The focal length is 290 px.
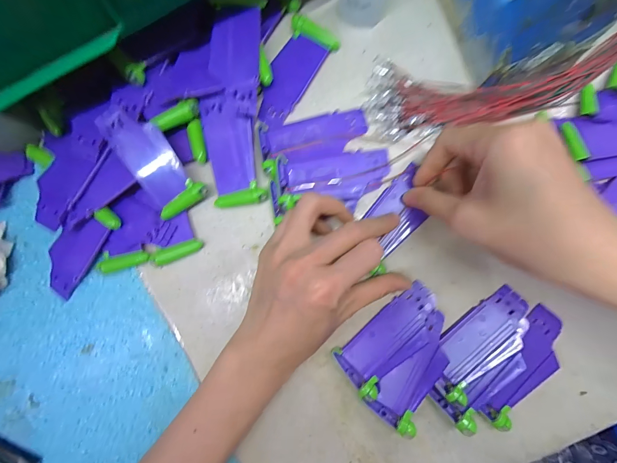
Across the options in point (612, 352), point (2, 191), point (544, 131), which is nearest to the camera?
point (544, 131)

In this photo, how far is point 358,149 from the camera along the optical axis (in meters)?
0.236

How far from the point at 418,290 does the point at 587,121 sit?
177 mm

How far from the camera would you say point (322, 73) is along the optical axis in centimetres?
24.5

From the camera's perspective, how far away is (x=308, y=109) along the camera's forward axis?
0.243 metres

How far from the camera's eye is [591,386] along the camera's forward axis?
215 mm

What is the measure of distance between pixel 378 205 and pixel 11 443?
1.201 feet

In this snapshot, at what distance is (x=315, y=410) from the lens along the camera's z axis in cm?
23.1

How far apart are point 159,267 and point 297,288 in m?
0.135

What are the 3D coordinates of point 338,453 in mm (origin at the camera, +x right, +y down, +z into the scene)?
(23, 172, 227)

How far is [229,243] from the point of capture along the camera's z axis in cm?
24.6

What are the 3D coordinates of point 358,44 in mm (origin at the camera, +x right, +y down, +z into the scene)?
(41, -156, 244)

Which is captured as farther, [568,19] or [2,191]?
[2,191]

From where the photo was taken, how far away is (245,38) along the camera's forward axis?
0.738ft

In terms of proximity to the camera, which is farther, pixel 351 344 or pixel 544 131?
pixel 351 344

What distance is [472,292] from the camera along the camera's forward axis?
22.8 cm

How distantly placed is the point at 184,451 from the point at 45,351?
0.520 feet

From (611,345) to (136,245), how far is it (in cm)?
37.6

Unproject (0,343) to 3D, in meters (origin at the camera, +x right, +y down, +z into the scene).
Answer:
(-0.264, 0.096, 0.251)

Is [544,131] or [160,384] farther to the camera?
[160,384]

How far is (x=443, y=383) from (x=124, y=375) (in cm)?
25.4

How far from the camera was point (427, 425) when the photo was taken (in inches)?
8.82

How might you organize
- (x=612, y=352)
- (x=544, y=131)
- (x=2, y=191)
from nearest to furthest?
1. (x=544, y=131)
2. (x=612, y=352)
3. (x=2, y=191)
